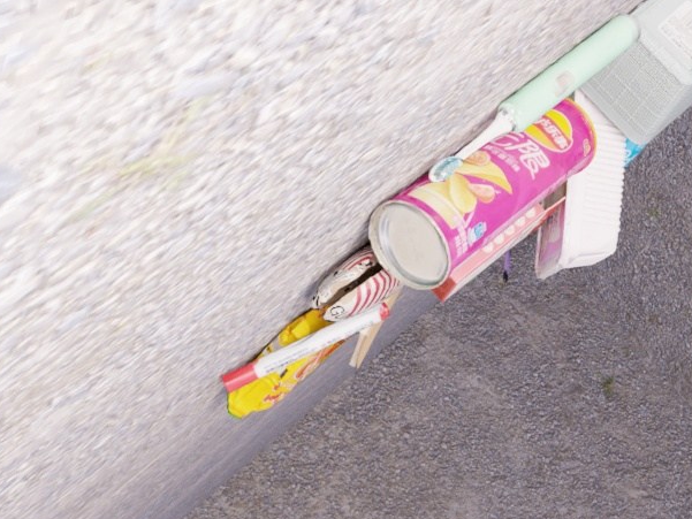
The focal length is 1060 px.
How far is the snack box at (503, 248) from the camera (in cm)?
96.0
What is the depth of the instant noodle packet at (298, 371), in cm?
94.9
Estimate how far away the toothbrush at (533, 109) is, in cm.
76.7
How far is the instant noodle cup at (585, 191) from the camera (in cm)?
100.8
